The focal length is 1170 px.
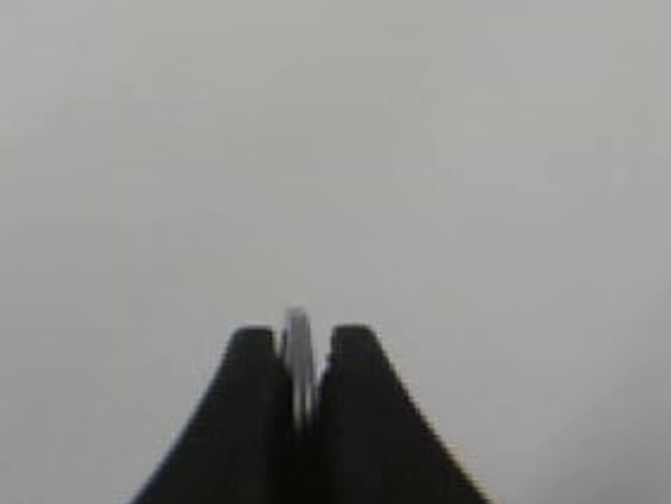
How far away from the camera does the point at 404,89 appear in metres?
0.29

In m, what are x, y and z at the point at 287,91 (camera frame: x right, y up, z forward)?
(-0.012, 0.040, 0.289)

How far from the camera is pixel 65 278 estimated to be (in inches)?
10.87

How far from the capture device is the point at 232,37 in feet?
0.98

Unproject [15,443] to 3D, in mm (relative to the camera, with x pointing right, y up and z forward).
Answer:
(-71, -42, 262)

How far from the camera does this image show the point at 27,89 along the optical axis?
0.30 m

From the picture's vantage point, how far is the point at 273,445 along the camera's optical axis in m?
0.10

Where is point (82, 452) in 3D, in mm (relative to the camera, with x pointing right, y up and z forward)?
(-55, -44, 259)

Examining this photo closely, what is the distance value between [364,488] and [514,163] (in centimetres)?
19.3

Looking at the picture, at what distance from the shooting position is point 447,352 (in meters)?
0.26

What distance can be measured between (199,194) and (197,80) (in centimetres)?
3.2

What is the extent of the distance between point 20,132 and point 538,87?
13.0 centimetres

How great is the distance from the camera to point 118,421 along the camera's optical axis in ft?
0.85

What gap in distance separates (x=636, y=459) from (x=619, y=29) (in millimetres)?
105

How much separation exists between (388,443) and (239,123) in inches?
7.87

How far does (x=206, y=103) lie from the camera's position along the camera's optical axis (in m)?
0.29

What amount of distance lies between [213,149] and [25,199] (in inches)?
1.88

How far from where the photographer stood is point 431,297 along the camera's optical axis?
26.4 cm
